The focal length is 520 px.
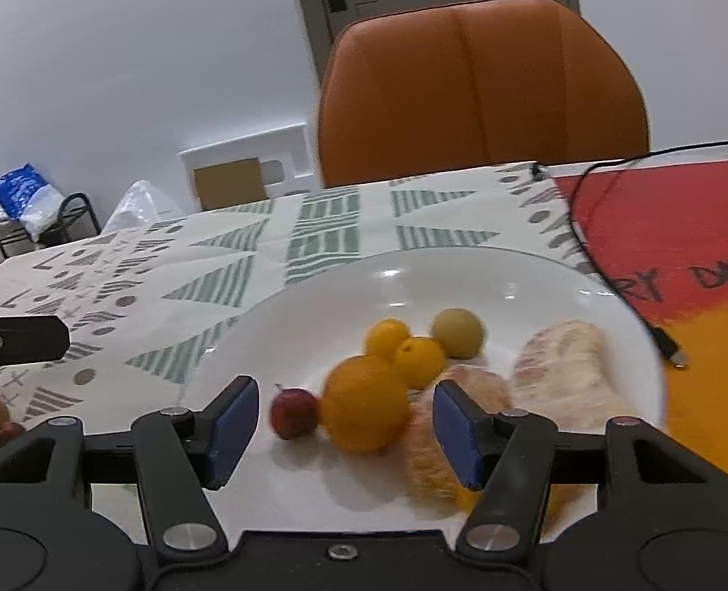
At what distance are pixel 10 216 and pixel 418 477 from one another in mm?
2012

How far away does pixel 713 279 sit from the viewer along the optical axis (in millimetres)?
275

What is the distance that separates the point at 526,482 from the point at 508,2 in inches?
31.23

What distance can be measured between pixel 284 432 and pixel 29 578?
18.4 centimetres

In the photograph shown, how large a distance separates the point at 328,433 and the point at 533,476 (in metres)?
0.146

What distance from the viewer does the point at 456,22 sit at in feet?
2.247

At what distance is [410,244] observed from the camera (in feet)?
1.230

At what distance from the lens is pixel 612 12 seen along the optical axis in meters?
1.154

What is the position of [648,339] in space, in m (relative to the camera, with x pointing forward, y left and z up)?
(0.188, -0.116, -0.019)

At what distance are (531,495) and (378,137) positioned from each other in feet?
2.108

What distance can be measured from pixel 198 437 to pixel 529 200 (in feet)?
1.138

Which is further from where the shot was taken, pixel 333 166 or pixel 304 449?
pixel 333 166

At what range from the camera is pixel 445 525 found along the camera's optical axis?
0.179 metres

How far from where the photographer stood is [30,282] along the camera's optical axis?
1.581 feet

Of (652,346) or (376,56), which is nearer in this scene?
(652,346)

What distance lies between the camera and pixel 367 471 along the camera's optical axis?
0.686ft

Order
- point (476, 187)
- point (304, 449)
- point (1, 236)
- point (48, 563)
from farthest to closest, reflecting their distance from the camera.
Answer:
point (1, 236) > point (476, 187) > point (304, 449) > point (48, 563)

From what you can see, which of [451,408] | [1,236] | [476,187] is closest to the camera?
[451,408]

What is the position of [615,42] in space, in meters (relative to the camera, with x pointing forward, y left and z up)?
(1.206, -0.720, 0.700)

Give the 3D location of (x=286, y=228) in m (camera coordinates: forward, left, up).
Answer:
(0.437, 0.066, 0.057)

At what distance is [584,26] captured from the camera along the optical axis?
0.629 metres

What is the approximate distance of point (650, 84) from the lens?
1.081 metres

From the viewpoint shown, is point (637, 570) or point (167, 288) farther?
point (167, 288)
